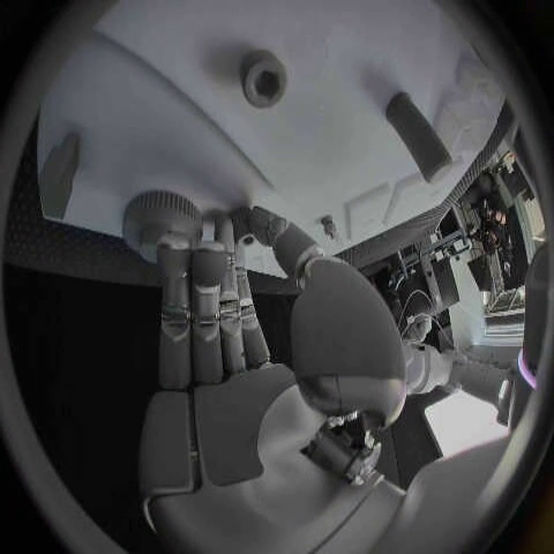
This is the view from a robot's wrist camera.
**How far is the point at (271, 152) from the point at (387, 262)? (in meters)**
about 1.477 m

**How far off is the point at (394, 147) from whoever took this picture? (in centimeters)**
about 7.7 cm

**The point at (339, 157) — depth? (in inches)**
about 3.3 in

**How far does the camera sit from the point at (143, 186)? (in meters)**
about 0.067 m

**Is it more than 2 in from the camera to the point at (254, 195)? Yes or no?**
yes

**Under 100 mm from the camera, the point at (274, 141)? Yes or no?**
yes

